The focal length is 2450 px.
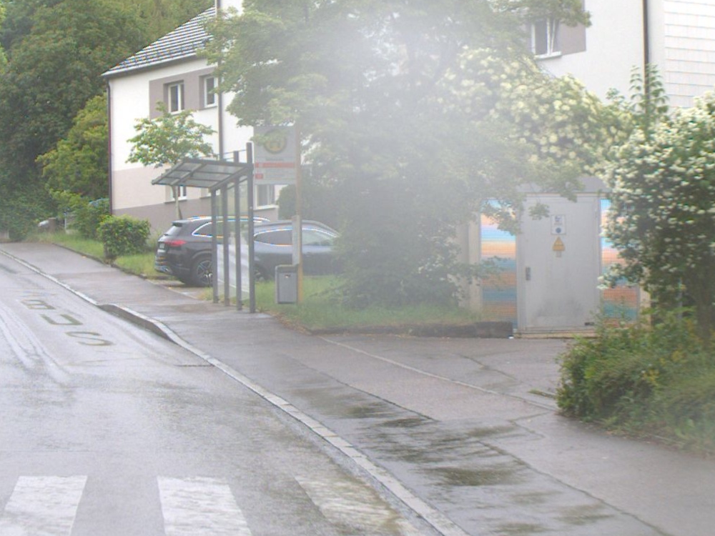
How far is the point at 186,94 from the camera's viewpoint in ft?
260

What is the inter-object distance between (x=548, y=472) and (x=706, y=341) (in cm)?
340

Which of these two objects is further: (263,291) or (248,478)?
(263,291)

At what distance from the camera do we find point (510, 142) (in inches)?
1578

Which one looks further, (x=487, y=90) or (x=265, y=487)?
(x=487, y=90)

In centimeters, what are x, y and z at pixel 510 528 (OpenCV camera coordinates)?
(87, 148, 1403)

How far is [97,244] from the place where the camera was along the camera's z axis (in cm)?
7830

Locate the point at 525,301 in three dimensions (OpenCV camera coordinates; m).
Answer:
(2.92, 0.58, 42.79)

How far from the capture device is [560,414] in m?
21.9

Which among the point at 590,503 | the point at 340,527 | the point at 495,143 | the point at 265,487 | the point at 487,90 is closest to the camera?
the point at 340,527

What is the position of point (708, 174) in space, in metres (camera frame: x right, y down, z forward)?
(2.71, -0.72, 19.16)

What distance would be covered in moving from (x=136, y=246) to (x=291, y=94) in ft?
98.8

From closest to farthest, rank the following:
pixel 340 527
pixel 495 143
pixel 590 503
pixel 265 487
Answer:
pixel 340 527 → pixel 590 503 → pixel 265 487 → pixel 495 143

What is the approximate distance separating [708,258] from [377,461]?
3.22m

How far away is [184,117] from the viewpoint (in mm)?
79172

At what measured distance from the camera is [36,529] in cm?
1414

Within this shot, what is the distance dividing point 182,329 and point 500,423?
19.4m

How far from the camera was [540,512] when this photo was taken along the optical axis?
48.4ft

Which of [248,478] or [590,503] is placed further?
[248,478]

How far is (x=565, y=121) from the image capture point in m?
47.0

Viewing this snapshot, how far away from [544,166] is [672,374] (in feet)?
69.0

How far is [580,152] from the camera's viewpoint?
46.6 meters

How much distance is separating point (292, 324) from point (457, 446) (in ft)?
65.5
